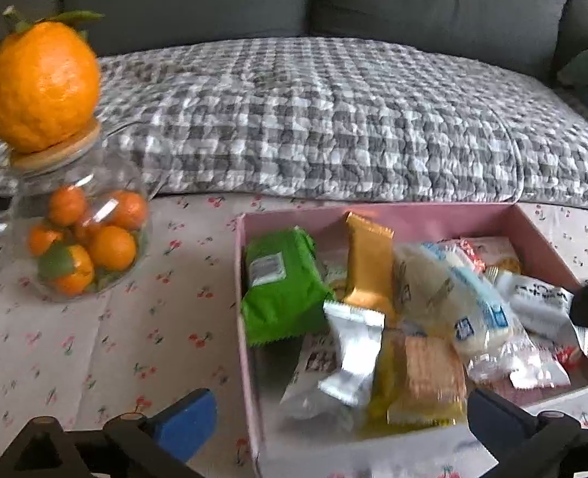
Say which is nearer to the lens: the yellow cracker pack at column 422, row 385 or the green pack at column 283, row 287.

yellow cracker pack

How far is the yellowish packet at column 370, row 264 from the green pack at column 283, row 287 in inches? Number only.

2.9

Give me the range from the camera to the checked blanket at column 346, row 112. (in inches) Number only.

16.1

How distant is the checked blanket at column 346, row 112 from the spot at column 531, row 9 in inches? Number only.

26.3

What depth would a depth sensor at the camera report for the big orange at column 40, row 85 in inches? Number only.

8.6

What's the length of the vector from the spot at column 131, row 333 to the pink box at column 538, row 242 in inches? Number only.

13.3

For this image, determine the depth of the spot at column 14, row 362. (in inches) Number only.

10.1

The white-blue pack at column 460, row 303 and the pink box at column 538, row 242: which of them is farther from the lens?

pink box

